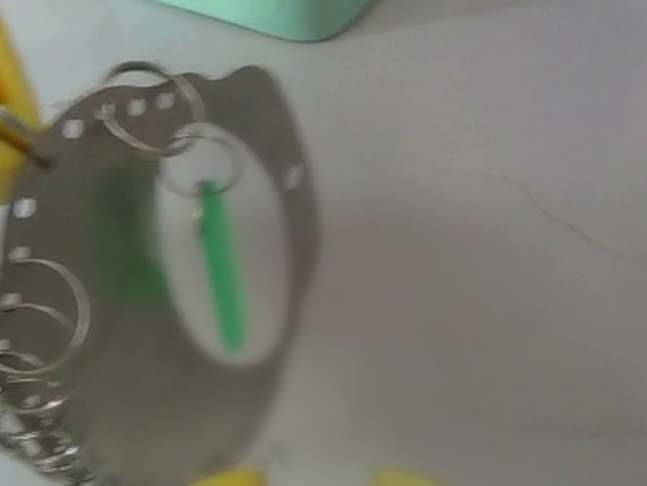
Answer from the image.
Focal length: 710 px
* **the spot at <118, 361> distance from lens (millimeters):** 159
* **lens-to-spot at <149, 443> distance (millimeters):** 175
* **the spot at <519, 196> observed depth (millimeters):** 406
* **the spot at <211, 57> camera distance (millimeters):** 495
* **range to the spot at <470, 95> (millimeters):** 461
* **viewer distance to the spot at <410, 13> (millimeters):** 518
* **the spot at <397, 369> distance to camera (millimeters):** 342
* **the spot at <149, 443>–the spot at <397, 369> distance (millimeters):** 185
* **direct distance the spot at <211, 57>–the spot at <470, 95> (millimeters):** 179
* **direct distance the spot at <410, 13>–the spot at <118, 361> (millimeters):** 422
